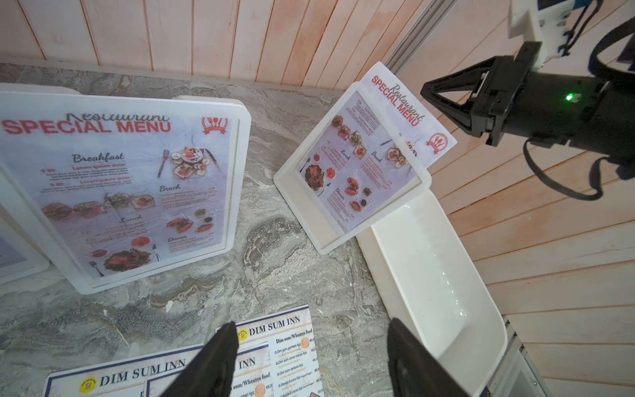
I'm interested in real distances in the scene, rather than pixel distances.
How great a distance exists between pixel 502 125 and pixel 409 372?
0.262 m

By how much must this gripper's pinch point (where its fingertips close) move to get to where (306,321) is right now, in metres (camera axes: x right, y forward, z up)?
(-0.009, 0.250, -0.122)

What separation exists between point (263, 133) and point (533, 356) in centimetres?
82.8

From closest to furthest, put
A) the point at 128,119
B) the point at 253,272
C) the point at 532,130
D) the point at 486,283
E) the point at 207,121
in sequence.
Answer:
the point at 128,119 → the point at 207,121 → the point at 532,130 → the point at 253,272 → the point at 486,283

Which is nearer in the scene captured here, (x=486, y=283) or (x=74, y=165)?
(x=74, y=165)

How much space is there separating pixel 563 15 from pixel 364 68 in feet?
1.610

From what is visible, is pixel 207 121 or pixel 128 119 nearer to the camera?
pixel 128 119

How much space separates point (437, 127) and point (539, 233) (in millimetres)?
476

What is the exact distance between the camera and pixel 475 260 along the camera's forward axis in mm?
623

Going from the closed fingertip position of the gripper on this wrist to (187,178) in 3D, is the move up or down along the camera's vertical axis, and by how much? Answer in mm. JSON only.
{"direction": "up", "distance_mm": 72}

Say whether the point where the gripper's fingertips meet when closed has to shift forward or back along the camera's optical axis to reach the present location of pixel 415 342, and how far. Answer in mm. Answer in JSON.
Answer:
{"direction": "back", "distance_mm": 18}

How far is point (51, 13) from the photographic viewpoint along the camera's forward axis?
1.001ft

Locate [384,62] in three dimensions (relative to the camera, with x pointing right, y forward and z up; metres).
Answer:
(0.216, 0.665, 0.394)

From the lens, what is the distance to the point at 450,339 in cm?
46.0

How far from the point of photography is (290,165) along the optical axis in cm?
38.3

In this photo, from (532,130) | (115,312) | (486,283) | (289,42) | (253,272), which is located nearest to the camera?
(532,130)

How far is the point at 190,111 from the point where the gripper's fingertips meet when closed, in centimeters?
16.3

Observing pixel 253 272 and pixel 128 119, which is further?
pixel 253 272

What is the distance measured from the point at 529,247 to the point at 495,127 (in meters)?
0.465

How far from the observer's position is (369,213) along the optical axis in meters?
0.328

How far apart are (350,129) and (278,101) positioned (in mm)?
278

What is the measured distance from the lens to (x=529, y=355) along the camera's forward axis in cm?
56.1

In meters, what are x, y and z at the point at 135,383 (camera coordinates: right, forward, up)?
(-0.190, 0.239, -0.182)

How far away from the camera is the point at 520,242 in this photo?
0.538m

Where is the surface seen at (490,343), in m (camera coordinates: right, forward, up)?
(0.349, 0.434, -0.257)

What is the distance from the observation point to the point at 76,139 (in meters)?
0.144

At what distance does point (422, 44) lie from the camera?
60.9cm
